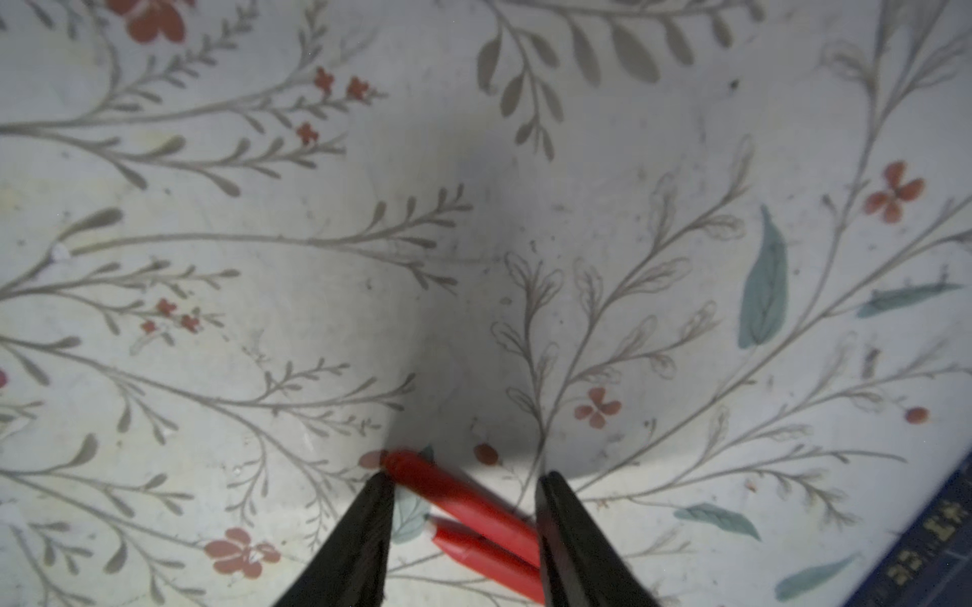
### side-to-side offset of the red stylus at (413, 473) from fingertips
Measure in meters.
Roughly 0.017m to the left.

